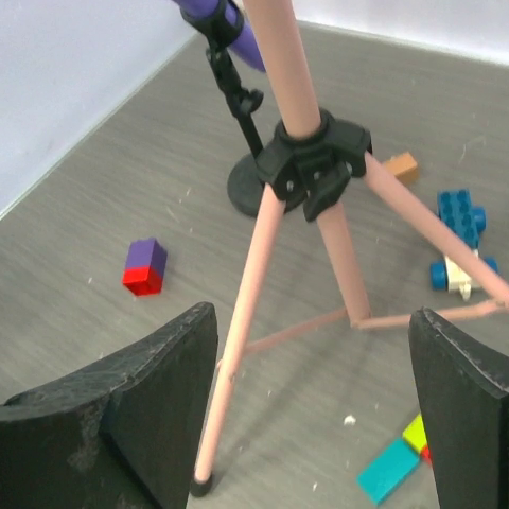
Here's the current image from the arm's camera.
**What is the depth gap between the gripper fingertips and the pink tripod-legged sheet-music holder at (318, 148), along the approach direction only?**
0.107 m

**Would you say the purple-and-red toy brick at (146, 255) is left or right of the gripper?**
Left

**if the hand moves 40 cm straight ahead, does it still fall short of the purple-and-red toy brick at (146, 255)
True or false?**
False

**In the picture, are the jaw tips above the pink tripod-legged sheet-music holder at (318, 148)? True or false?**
False

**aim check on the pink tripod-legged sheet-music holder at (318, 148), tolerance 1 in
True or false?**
True

